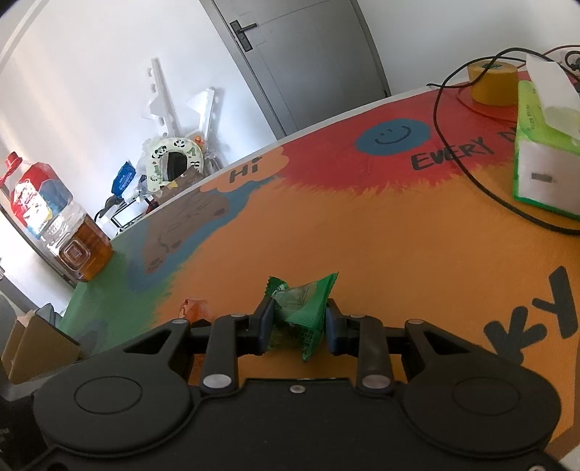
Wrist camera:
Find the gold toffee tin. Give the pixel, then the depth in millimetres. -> No gold toffee tin visible.
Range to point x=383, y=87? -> Approx. 1612 mm.
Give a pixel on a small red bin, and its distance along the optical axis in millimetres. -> Not in view.
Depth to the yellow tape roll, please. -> Approx. 236 mm.
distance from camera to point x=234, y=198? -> Approx. 350 mm.
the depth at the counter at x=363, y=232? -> Approx. 216 mm.
